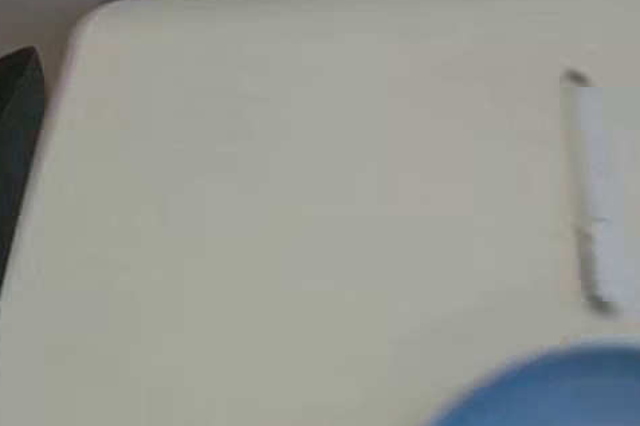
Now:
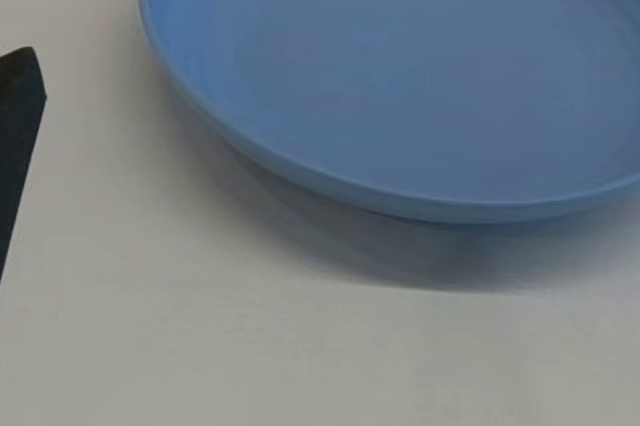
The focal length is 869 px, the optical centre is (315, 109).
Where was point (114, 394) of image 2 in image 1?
out of view
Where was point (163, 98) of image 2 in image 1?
out of view
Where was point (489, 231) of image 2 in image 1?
out of view
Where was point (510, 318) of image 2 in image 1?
out of view
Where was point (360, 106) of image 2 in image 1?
out of view
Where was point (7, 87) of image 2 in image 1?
on the gripper
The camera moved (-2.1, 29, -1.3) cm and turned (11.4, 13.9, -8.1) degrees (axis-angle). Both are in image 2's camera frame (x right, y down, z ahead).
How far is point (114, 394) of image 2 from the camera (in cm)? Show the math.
Same point in image 1: out of view, so can't triangulate
Estimated depth ≈ 20.8 cm
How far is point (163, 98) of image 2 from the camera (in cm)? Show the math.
Same point in image 1: out of view, so can't triangulate
Estimated depth ≈ 28.9 cm
